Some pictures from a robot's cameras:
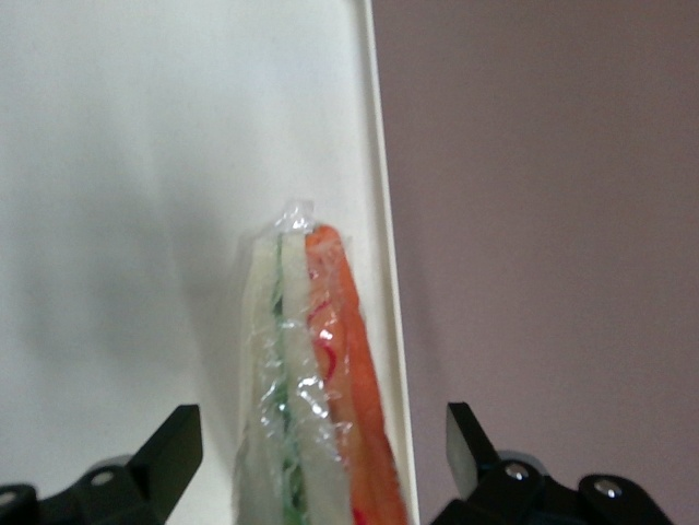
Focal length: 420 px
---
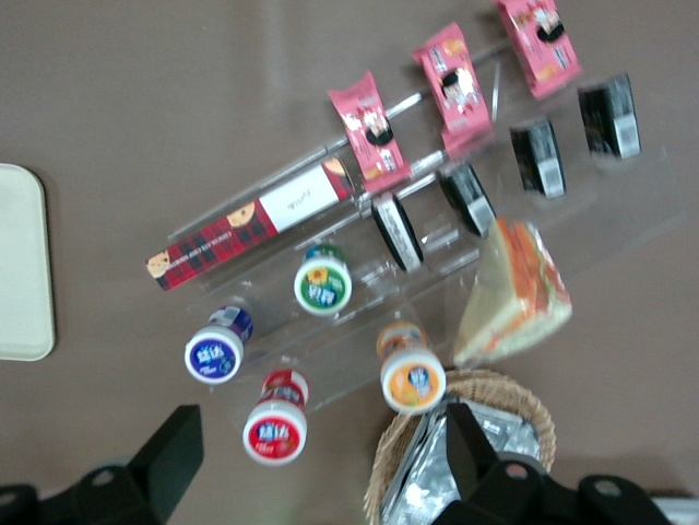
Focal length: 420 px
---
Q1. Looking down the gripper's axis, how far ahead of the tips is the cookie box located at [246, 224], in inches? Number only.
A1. 11.6

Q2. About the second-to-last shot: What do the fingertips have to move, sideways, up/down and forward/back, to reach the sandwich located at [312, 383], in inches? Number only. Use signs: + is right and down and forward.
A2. (-0.2, -0.5, -0.4)

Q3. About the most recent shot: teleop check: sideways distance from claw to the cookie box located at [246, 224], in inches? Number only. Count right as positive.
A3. -4.1

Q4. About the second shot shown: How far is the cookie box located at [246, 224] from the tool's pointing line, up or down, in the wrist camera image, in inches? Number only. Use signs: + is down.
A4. -2.2

